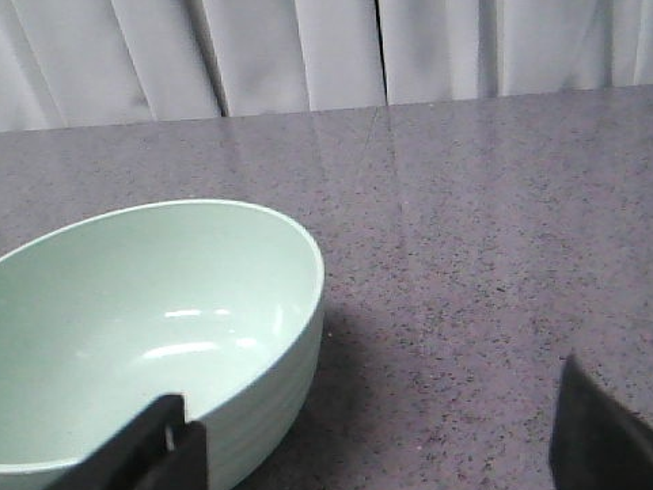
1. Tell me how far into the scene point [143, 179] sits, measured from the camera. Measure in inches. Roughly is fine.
About 27 inches
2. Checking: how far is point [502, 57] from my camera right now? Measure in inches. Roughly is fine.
About 28 inches
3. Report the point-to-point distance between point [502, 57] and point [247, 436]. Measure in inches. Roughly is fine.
About 22 inches
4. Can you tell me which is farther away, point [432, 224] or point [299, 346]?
Point [432, 224]
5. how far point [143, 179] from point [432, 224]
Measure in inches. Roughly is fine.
About 12 inches
